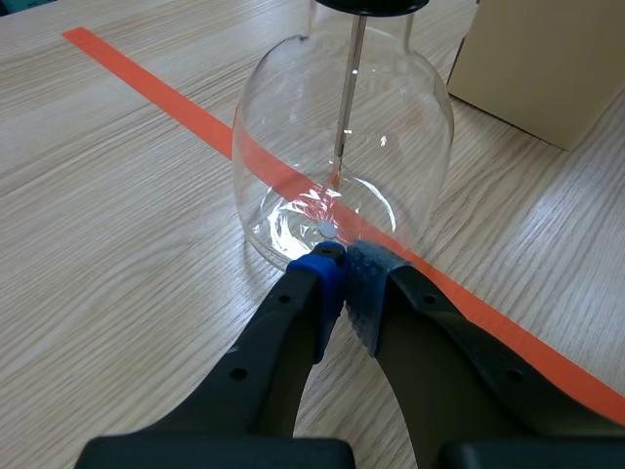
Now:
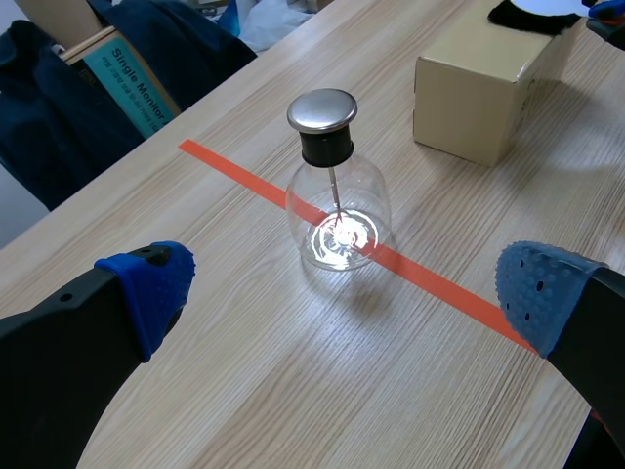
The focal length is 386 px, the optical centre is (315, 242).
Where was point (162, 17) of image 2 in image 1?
out of view
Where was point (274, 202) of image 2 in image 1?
[210, 142]
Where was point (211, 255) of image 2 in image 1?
[66, 214]
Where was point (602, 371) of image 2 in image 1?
on the gripper
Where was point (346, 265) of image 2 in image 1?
hidden
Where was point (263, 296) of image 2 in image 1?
[153, 312]
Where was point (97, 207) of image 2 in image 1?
out of view
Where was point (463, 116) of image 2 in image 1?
[556, 53]
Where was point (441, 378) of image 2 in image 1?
out of view
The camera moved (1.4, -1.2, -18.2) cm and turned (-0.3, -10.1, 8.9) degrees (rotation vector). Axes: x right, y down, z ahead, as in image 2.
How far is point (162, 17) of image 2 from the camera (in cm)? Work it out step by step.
In image 1: out of view, so can't triangulate
Depth ≈ 58.2 cm
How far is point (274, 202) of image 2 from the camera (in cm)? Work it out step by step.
In image 1: (210, 142)
Lens distortion: small
Without the rotation = (210, 142) rotated by (0.3, 10.1, -8.9) degrees = (266, 155)
Shift in y = 155 - 202 = -47 px
Pixels from centre = 155 - 242 = -87 px
Depth = (focal length · move down - pixels from centre · move ahead) / shift = (386 · (-1.2) - (-87) · (-18.2)) / (-47) = (-463.2 - 1583.4) / (-47) = -2046.6 / (-47) = 43.5 cm
